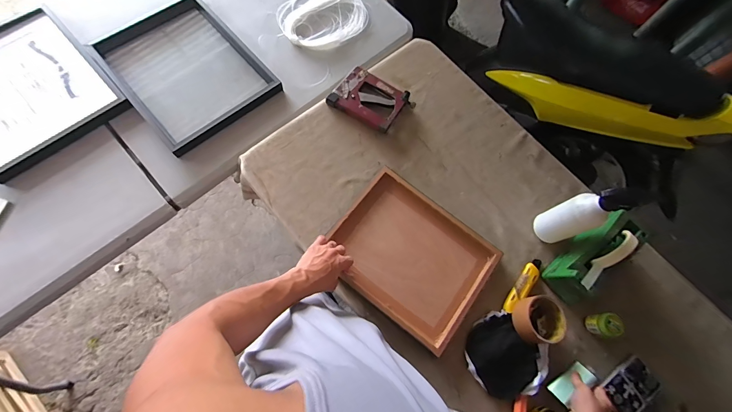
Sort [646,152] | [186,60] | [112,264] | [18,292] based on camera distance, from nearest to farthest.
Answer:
[18,292], [186,60], [646,152], [112,264]

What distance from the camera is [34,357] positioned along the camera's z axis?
4.107ft

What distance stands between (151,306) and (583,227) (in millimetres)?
1522

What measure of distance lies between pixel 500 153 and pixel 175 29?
0.889 m

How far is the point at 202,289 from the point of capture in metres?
1.347

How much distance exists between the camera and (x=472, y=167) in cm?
78.6

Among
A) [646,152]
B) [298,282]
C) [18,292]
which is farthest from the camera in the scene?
[646,152]

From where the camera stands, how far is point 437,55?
89.9 cm

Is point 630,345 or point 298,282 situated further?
point 630,345

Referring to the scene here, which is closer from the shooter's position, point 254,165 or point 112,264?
point 254,165

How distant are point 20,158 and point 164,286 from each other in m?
0.800

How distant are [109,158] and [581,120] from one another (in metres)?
1.363

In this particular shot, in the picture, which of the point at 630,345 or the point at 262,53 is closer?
the point at 630,345

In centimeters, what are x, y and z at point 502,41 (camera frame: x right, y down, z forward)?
(52.8, -63.5, 126.2)

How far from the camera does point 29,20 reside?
0.815 meters

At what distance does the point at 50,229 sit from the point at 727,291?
7.948 feet

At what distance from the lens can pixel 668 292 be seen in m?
0.738

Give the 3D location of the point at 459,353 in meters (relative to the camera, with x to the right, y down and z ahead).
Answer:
(0.185, 0.291, 0.647)

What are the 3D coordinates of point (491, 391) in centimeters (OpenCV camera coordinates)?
(24.0, 35.6, 62.6)

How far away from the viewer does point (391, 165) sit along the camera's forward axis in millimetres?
769

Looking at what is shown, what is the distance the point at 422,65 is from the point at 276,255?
97.4cm

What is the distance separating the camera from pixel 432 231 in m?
0.718

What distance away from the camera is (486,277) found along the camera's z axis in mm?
699
